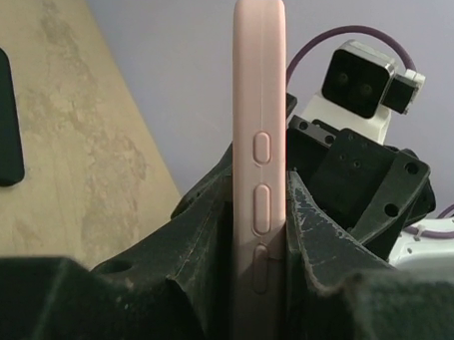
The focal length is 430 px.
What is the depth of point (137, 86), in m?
0.772
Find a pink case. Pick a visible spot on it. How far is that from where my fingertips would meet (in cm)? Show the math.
Where the fingertips would meet: at (259, 181), depth ≈ 14.8 cm
Pink case: at (258, 12), depth ≈ 9.7 cm
Ahead = object depth - fingertip depth = 9.7 - 14.8 = -5.1 cm
Right of the fingertips ≈ 0.3 cm
Down from the fingertips ≈ -4.7 cm
Distance = √(ahead² + right² + down²) = √((-5.1)² + 0.3² + (-4.7)²) = 6.9 cm
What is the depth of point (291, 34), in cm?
75.6
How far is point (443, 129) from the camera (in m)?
0.769
